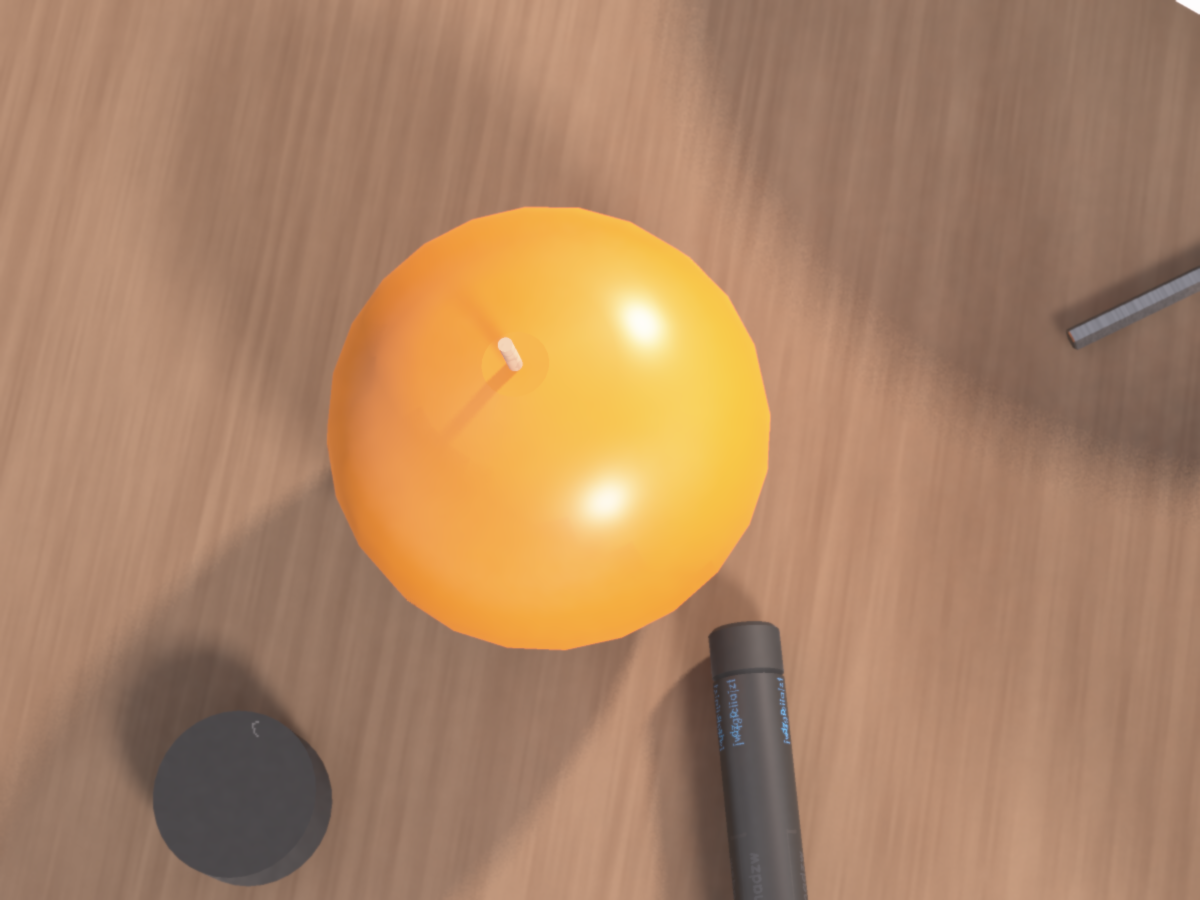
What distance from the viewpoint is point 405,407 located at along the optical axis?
429 mm

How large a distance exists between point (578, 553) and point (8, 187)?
6.94 inches

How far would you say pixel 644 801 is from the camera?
47.5 centimetres

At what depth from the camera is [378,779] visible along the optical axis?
19.03 inches

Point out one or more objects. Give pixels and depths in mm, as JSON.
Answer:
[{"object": "cap", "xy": [242, 798], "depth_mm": 472}]

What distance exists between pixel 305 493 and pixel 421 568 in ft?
0.24

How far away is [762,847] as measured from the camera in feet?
1.50

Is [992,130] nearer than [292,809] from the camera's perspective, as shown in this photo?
No

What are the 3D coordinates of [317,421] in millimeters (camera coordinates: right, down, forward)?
(-57, -6, 506)

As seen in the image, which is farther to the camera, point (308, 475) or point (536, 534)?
point (308, 475)

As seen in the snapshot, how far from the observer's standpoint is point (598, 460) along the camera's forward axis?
0.42 m

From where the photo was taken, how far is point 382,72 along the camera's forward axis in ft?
1.73

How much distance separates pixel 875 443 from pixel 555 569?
90mm

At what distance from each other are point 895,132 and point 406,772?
0.16 meters

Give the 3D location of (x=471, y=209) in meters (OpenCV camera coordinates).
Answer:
(-0.026, -0.049, 0.515)

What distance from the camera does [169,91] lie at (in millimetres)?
532

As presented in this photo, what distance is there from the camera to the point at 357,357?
44.1cm

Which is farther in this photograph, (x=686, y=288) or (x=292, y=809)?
(x=292, y=809)
